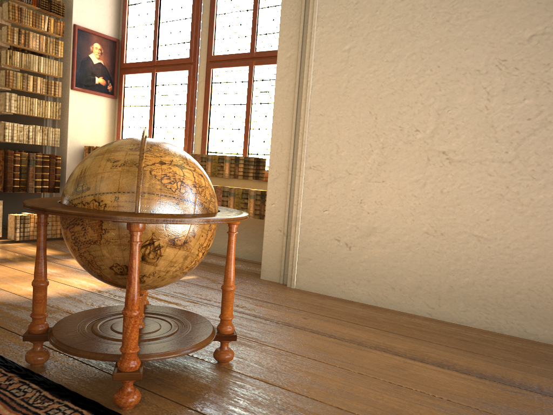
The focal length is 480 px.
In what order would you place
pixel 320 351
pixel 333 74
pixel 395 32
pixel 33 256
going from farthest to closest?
pixel 33 256, pixel 333 74, pixel 395 32, pixel 320 351

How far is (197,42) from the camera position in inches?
284

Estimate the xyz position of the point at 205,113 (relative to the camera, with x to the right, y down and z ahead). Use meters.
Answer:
(-1.06, -1.55, 7.13)

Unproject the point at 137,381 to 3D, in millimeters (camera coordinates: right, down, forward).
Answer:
(-790, 935, 2719)

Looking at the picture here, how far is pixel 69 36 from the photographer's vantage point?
24.5 ft

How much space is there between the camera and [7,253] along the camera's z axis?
236 inches

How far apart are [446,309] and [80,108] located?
20.7ft

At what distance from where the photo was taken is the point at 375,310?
4.64 m

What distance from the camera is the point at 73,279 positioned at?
16.3 feet

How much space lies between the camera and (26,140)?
7036 millimetres

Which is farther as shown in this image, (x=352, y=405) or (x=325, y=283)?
(x=325, y=283)

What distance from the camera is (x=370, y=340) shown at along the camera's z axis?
12.3 feet

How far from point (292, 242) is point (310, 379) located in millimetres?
2478

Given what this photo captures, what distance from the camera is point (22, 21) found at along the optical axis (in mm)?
6793

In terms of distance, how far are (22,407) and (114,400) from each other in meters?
0.42

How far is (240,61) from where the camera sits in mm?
6763

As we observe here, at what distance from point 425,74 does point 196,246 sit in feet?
9.81

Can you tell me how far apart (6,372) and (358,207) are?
337 centimetres

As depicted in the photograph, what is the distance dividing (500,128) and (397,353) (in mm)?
2165

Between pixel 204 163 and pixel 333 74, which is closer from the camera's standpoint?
pixel 333 74

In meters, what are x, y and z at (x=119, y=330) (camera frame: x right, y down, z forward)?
(-0.93, 0.67, 2.84)

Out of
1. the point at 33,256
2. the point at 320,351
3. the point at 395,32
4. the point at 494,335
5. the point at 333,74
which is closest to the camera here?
the point at 320,351

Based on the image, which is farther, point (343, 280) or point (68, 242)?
point (343, 280)
